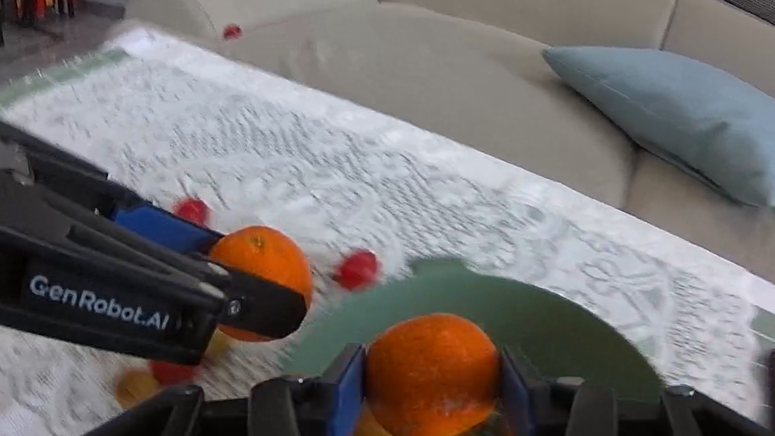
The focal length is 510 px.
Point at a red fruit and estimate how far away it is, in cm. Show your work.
Pixel: (359, 267)
Edges: (334, 277), (378, 262)
Size in the image = sqrt((378 - 334)^2 + (277 - 262)^2) = 46 px
Actual size: about 3.4 cm
Distance = focal length * actual size / size in the image = 510 * 3.4 / 46 = 37.7 cm
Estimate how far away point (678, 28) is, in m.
1.060
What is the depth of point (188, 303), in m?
0.099
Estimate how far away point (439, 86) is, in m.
0.730
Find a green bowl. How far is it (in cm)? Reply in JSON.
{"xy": [567, 341], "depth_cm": 27.7}
